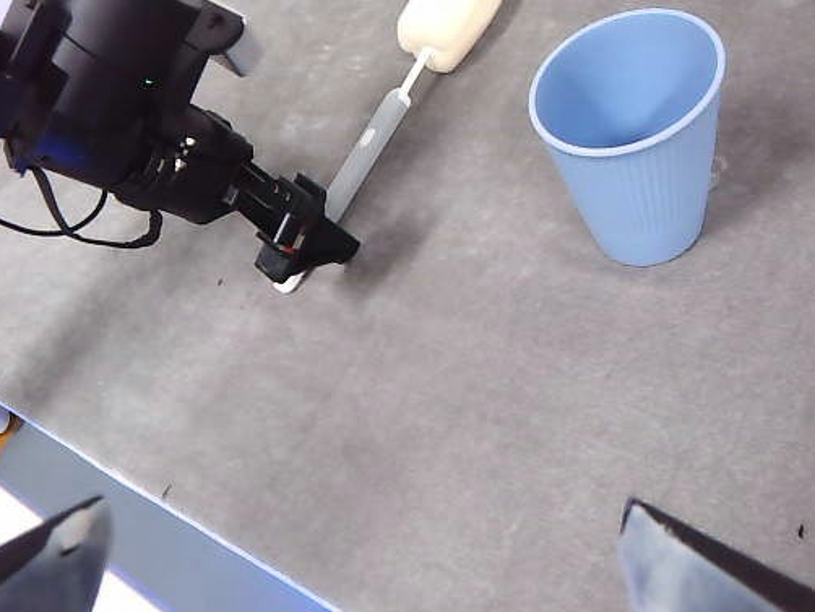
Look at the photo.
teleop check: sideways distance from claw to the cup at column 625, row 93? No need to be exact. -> Right by 12 cm.
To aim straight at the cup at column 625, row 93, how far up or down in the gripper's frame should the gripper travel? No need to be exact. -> Up by 7 cm.
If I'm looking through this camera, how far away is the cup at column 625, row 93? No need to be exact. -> Roughly 35 cm.
